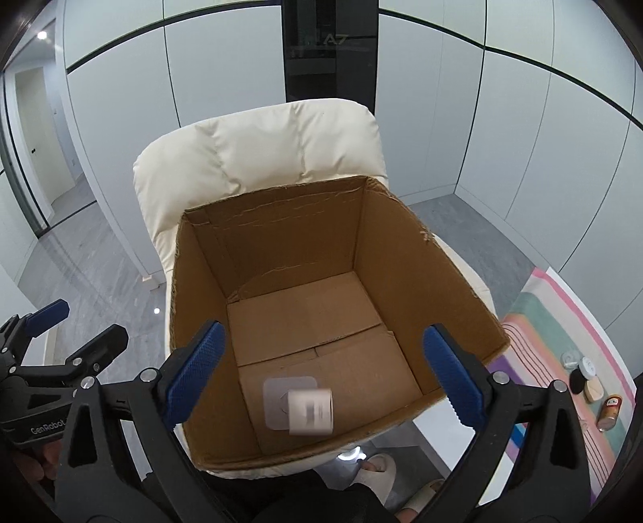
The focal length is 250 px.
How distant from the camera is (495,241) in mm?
1159

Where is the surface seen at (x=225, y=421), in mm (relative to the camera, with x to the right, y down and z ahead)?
(-102, 175, 201)

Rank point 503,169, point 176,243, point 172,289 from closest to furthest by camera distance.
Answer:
point 172,289 < point 176,243 < point 503,169

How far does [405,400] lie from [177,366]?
0.35 m

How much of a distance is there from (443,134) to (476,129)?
28.1 cm

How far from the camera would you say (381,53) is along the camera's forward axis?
0.71 m

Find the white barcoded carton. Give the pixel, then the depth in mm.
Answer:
[310,411], 250 mm

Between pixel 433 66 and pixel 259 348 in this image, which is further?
pixel 433 66

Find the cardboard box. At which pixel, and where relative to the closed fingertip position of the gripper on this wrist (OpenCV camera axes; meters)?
(402, 250), offset (0.103, -0.041, 0.185)

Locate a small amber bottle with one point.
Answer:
(609, 406)

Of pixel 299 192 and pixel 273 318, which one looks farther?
pixel 273 318

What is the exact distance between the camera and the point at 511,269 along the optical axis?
1.02m

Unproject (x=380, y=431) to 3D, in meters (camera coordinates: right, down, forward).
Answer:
(0.038, 0.116, 0.128)

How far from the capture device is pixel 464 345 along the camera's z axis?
223mm

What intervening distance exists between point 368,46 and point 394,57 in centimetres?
13.5

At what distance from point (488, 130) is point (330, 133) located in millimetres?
1197

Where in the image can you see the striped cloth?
(551,321)

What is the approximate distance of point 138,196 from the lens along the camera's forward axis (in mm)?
342

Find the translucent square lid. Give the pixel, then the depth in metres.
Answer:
[277,402], 0.293 metres

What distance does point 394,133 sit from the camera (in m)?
1.00

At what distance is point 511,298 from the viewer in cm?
89.7

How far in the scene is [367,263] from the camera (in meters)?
0.43
